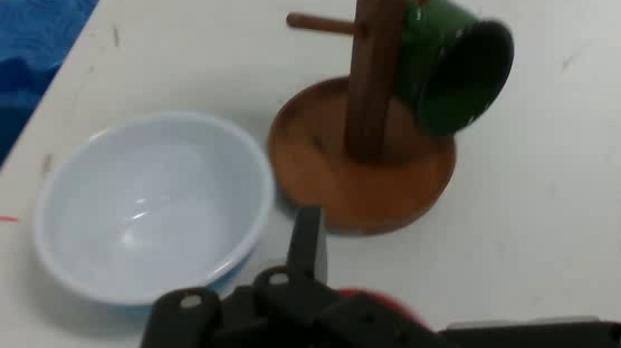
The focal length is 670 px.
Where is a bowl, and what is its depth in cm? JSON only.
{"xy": [151, 209], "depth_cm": 46.5}
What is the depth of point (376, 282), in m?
0.466
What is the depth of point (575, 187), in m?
0.532
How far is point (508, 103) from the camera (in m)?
0.592
